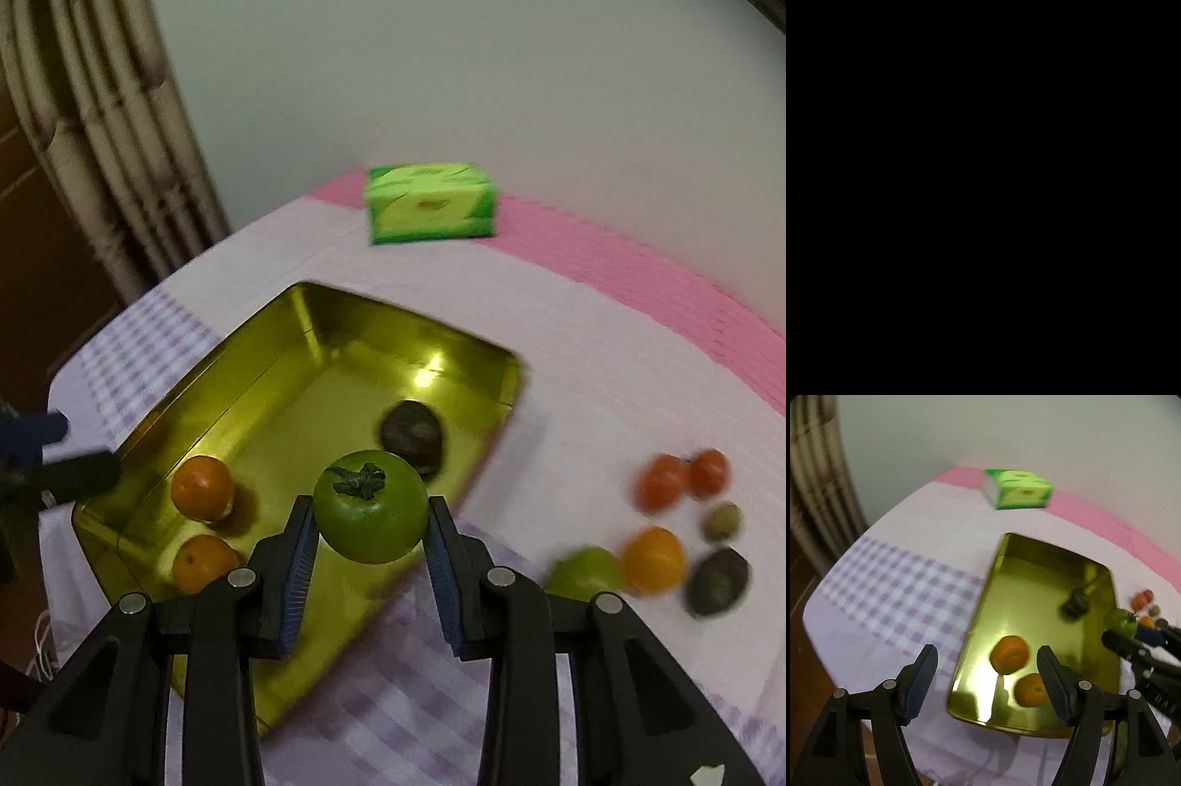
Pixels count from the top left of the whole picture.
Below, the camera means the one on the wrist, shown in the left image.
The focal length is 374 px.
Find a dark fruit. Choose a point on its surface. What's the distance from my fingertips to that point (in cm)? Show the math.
Where the fingertips would meet: pixel (371, 512), depth ≈ 12.9 cm
Dark fruit: pixel (411, 436), depth ≈ 19.7 cm
Forward = object depth - fingertip depth = 19.7 - 12.9 = 6.8 cm
Right of the fingertips ≈ 2.1 cm
Down from the fingertips ≈ -2.3 cm
Distance = √(forward² + right² + down²) = √(6.8² + 2.1² + (-2.3)²) = 7.5 cm
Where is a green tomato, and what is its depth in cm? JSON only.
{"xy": [370, 514], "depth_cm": 10.2}
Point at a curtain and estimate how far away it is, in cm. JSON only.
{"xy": [111, 151], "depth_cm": 63.2}
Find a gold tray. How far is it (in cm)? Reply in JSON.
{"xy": [263, 386], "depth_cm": 26.5}
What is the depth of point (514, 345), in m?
0.257
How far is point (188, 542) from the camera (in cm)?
17.4
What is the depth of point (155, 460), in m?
0.218
